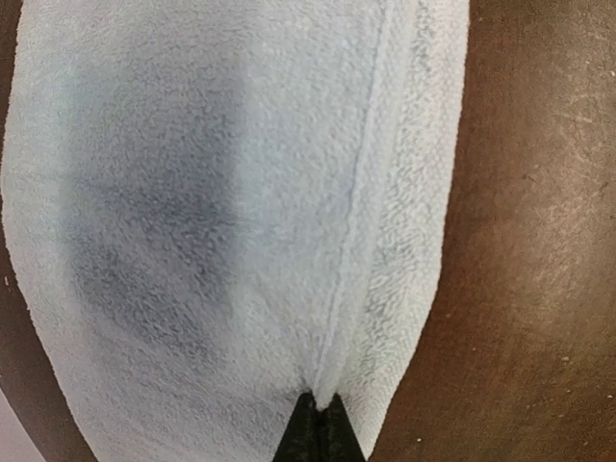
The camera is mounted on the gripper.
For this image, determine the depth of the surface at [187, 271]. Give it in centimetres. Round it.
9 centimetres

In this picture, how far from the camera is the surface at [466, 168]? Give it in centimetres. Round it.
7 centimetres

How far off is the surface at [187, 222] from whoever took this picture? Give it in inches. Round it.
4 inches

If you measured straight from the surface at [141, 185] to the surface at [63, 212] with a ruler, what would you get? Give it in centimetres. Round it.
5 centimetres

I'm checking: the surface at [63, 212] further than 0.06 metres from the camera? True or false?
true

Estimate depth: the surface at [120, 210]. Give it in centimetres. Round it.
9 centimetres

